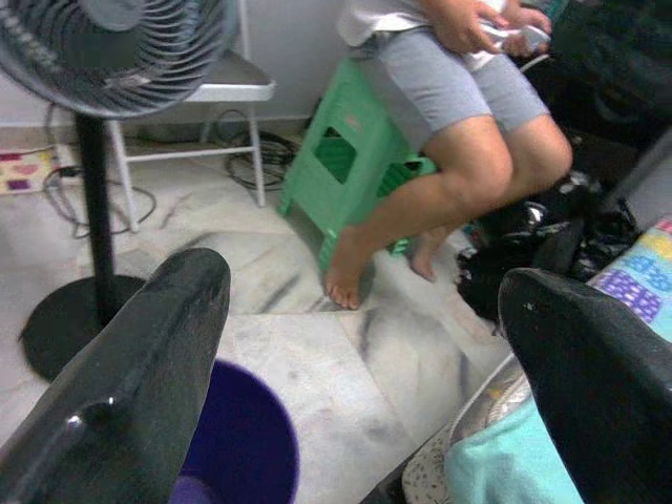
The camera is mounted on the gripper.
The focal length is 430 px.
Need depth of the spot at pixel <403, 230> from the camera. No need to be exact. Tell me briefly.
That's 0.96 m.
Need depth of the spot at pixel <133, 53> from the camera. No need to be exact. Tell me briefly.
That's 0.47 m.
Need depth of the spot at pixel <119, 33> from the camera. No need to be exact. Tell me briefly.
That's 0.45 m.
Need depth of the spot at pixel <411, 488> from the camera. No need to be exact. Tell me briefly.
That's 0.62 m.
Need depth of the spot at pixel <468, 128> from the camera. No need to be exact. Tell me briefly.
That's 0.83 m.
